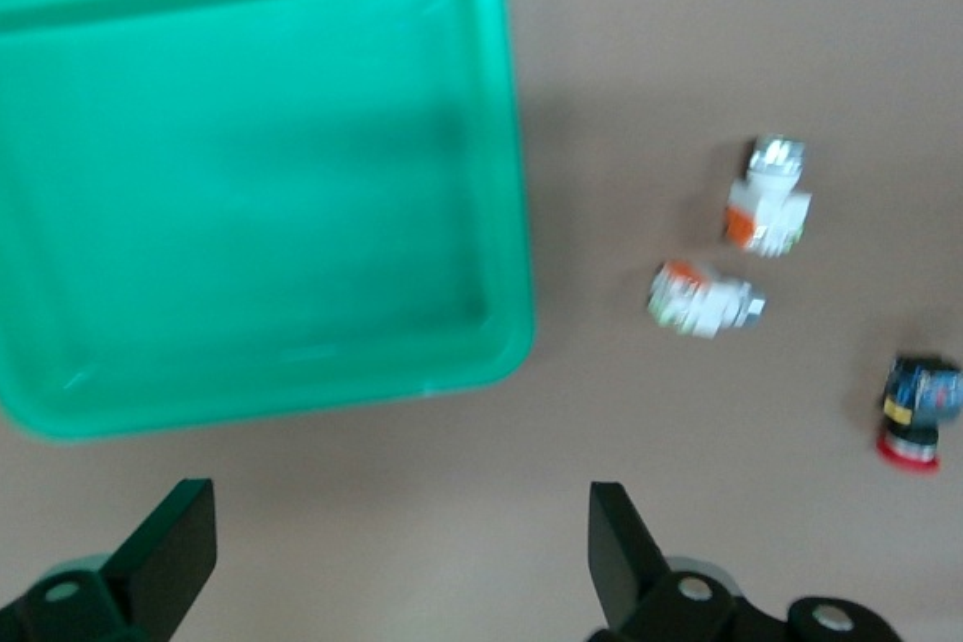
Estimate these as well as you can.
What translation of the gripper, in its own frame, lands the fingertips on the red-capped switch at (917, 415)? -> 342 millimetres to the right, 73 millimetres down, 271 millimetres forward.
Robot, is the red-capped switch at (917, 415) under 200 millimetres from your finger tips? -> No.
